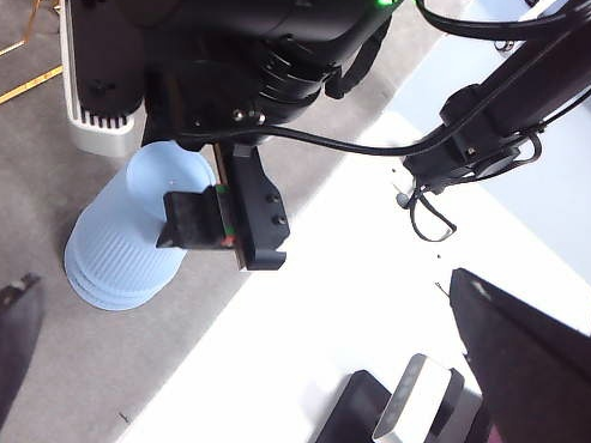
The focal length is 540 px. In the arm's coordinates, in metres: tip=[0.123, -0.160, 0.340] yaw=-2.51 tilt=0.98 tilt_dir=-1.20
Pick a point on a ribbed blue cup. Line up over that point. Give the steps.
Ribbed blue cup: pixel (115, 266)
Spot straight below the gripper: (83, 437)
Gap right in the image ≈ -0.003 m
Gap up in the image ≈ 0.098 m
Image right, in the arm's axes = (cos(yaw), sin(yaw)) = (cos(-2.51), sin(-2.51)) = (-0.807, -0.590)
Image up, in the arm's axes = (-sin(yaw), cos(yaw)) = (0.590, -0.807)
Move = gap right × image right + gap up × image up = -0.003 × (-0.807, -0.590) + 0.098 × (0.590, -0.807) = (0.060, -0.077) m
Goal = tip + move = (0.123, -0.160) + (0.060, -0.077) = (0.183, -0.237) m
Length of the move = √(0.060² + (-0.077)²) = 0.098 m
Lined up before the move (within 0.02 m)? 0.098 ≥ 0.02, so no
